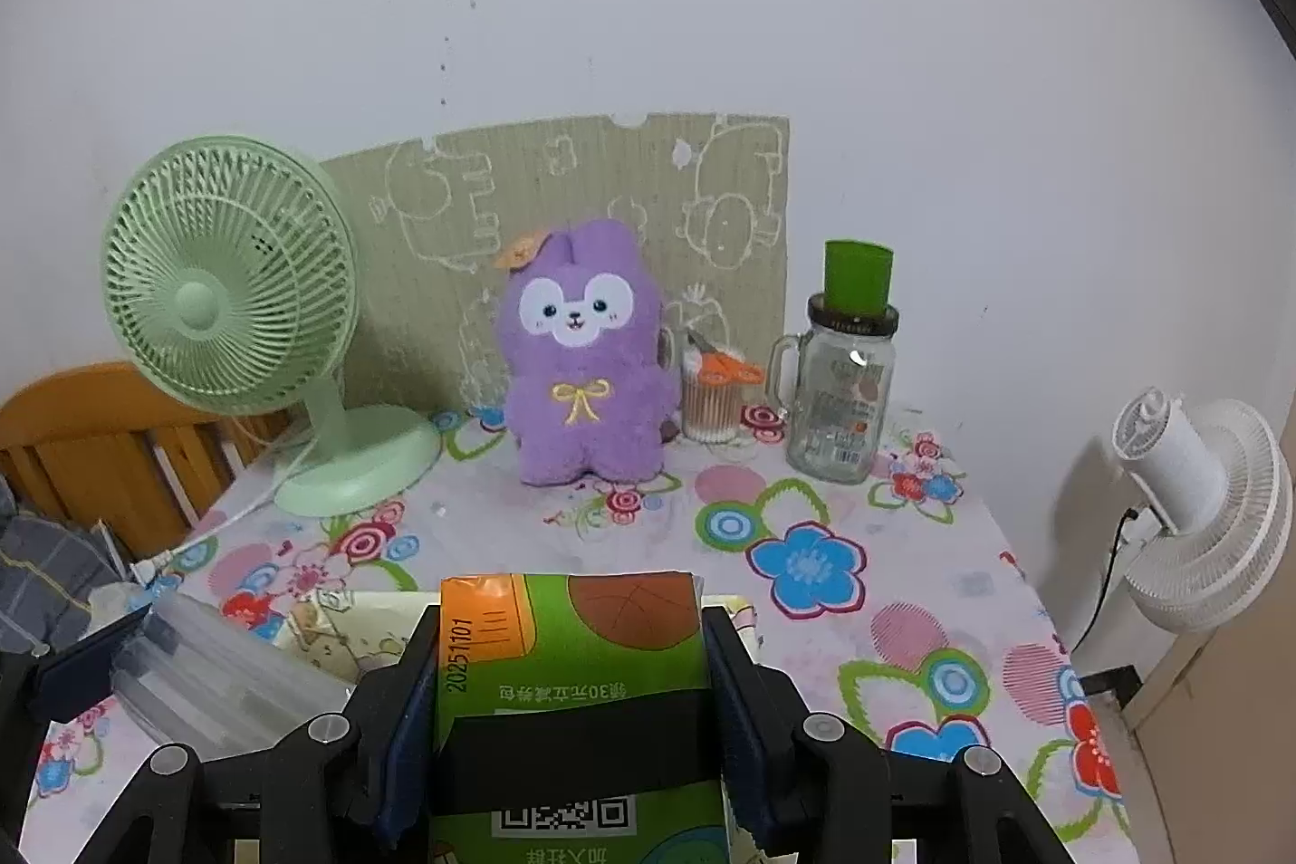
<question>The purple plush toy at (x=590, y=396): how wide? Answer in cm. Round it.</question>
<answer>12 centimetres</answer>
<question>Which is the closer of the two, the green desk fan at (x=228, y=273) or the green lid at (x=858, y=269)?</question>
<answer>the green desk fan</answer>
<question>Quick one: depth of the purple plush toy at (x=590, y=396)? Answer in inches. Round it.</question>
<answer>16 inches</answer>
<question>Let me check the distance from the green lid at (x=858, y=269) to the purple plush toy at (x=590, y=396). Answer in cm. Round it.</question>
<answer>22 centimetres</answer>
